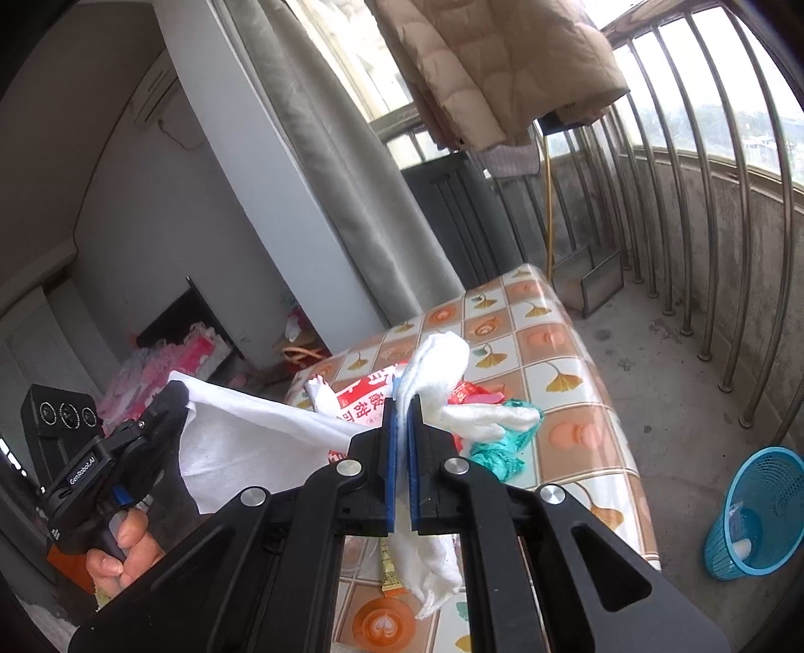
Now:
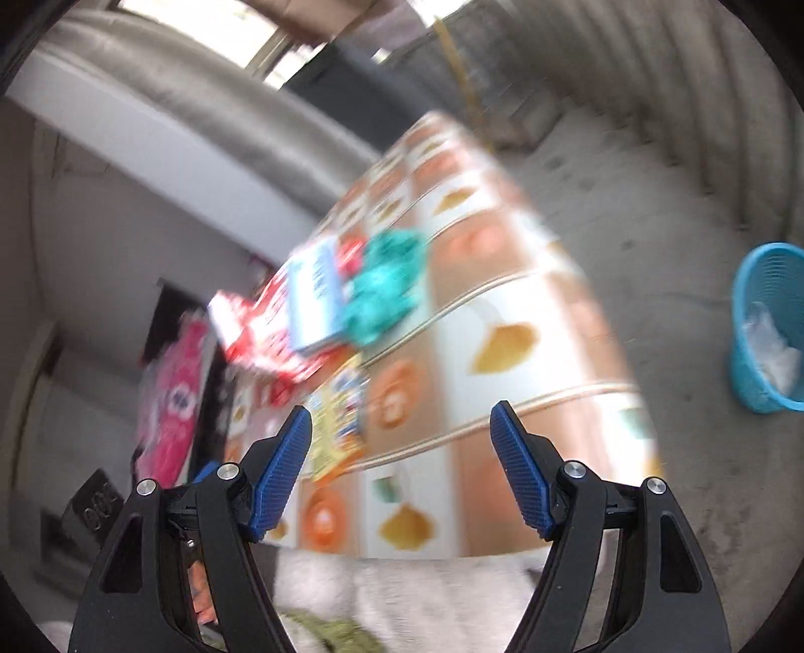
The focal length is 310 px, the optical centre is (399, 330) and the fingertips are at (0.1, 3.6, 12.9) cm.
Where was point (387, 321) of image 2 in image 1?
[506, 477]
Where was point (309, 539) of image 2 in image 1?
[359, 636]
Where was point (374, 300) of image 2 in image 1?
[503, 458]
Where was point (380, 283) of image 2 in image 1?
[506, 448]
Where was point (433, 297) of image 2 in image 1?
[541, 468]
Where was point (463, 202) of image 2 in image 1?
[571, 389]
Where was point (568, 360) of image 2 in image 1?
[636, 540]
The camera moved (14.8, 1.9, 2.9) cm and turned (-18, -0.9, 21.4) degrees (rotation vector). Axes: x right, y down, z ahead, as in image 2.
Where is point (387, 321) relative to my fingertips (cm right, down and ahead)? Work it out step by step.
Match in image 1: (506, 477)
Lens distortion: too large to triangulate
Depth by eye ≈ 26.6 cm
Right of the camera = (x - centre x) · depth / focal length = (387 - 399) · 26.6 / 310 = -1.0 cm
Down from the camera = (y - centre y) · depth / focal length = (321 - 330) · 26.6 / 310 = -0.8 cm
From the fingertips = (right, down, depth) - fingertips = (-1.0, -0.8, 26.6) - (0.1, 3.6, 12.9) = (-1.1, -4.4, 13.7) cm
If I closed now, would that point be between the fingertips? no
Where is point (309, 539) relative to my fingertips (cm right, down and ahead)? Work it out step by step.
Match in image 1: (359, 636)
Lens distortion: too large to triangulate
Depth by eye ≈ 23.6 cm
Right of the camera ≈ -8.5 cm
Down from the camera ≈ 19.8 cm
From the fingertips = (right, down, depth) - fingertips = (-8.5, 19.8, 23.6) - (0.1, 3.6, 12.9) = (-8.6, 16.2, 10.7) cm
If I closed now, would that point be between the fingertips? no
